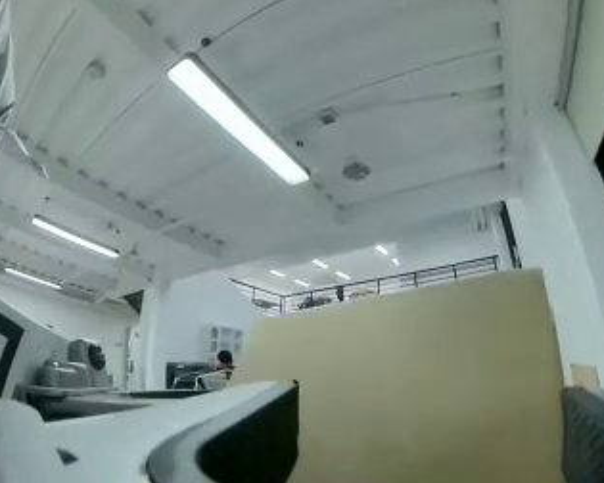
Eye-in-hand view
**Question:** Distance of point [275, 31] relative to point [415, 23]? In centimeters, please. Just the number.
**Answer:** 77.1

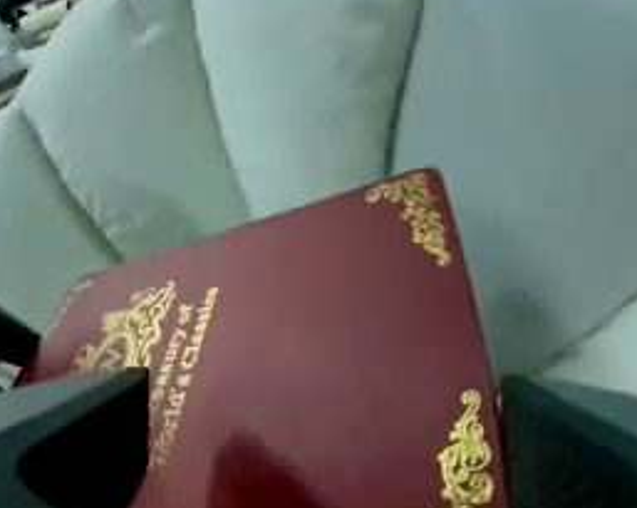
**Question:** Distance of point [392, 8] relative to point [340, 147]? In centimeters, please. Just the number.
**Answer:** 11.4

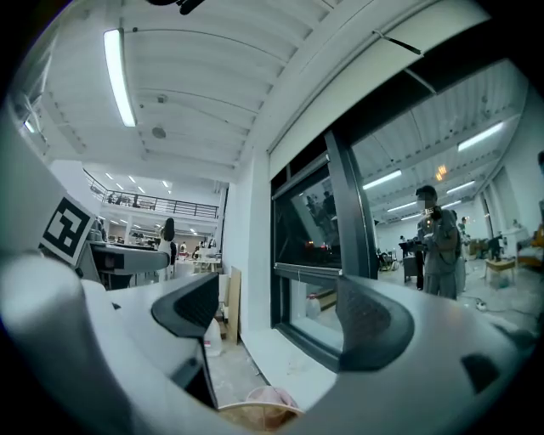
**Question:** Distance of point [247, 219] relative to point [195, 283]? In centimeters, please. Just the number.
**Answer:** 134.0

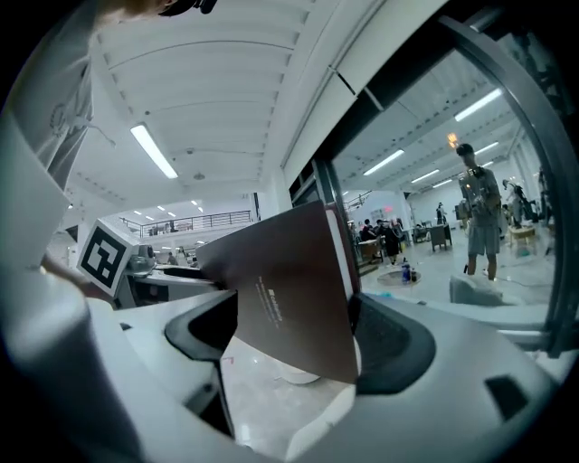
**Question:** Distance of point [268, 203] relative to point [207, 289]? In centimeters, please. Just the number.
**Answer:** 289.9

